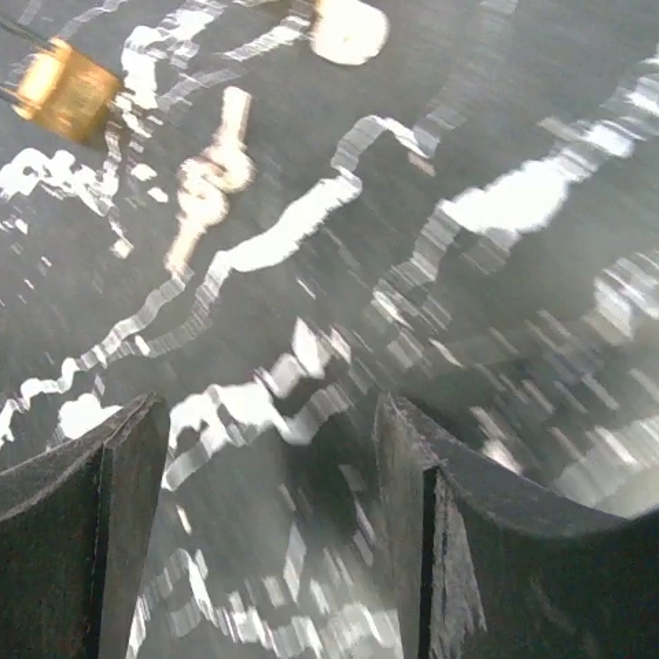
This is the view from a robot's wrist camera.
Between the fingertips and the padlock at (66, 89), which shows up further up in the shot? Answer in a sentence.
In the shot, the padlock at (66, 89) appears further up.
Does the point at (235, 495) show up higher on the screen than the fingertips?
No.
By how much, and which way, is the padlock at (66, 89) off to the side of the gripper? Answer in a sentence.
The lateral move that lines the hand up with the padlock at (66, 89) is 7.3 cm to the left.
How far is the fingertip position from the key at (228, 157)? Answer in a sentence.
From the end effector fingertips to the key at (228, 157) it is 9.2 cm.
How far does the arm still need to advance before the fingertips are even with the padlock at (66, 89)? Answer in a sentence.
For the fingertips to be even with the padlock at (66, 89), the arm must advance 11.8 cm.
